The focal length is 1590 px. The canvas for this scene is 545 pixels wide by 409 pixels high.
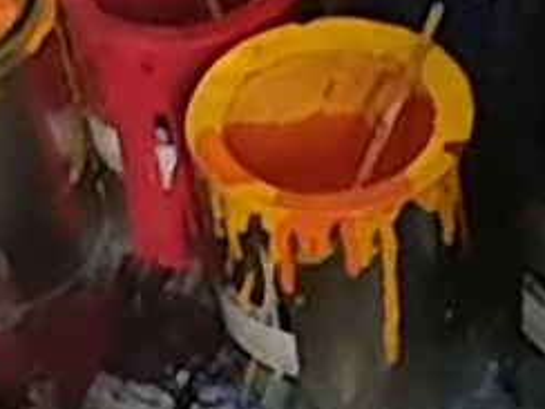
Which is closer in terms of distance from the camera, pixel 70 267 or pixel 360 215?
pixel 360 215

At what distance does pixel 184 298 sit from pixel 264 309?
0.360 feet

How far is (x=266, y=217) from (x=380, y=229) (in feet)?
0.14

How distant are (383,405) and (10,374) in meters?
0.16

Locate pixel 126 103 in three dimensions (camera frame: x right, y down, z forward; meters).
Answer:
(-0.063, -0.043, 0.682)

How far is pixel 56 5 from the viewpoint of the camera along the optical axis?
2.245 ft

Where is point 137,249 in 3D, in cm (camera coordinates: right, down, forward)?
(-6.4, 2.1, 75.5)

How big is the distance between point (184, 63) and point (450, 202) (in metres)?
0.13

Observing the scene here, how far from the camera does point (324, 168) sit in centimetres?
67.8

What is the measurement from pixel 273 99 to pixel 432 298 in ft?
0.36

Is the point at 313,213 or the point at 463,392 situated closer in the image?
the point at 313,213

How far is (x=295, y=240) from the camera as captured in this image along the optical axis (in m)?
0.59

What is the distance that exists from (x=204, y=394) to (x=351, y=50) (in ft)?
0.55

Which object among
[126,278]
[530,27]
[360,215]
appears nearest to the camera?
[360,215]

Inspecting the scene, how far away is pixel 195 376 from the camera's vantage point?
70.2 centimetres

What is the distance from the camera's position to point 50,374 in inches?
27.25

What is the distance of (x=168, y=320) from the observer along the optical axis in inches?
28.11

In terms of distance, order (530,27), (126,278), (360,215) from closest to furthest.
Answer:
1. (360,215)
2. (530,27)
3. (126,278)

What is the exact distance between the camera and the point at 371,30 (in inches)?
25.10

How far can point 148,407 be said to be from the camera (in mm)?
693

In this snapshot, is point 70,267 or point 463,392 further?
point 70,267

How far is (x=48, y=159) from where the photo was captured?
0.72 meters

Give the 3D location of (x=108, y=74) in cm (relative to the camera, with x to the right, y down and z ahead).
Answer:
(-7.0, -5.5, 67.4)
